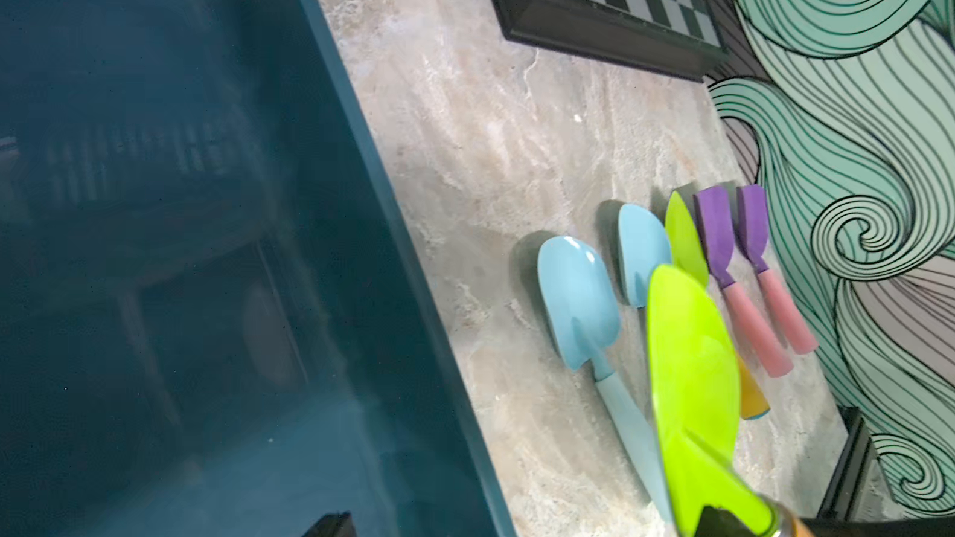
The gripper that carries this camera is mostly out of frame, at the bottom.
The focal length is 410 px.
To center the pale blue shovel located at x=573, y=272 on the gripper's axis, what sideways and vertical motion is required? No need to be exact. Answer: 4 centimeters to the right, 3 centimeters down
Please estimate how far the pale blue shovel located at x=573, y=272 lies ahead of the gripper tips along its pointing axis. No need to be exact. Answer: roughly 21 centimeters
